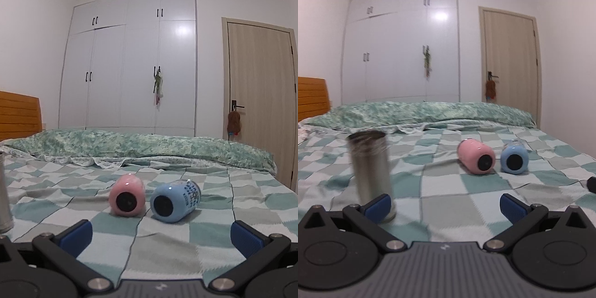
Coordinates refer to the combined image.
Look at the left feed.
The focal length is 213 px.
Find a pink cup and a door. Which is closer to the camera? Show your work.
Pink cup: pixel (127, 195), depth ≈ 45.5 cm
Door: pixel (261, 93), depth ≈ 210.5 cm
Depths: 45.5 < 210.5
Closer to the camera: pink cup
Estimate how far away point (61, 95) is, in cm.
249.7
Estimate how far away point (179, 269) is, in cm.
25.7
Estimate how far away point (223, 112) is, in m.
2.21
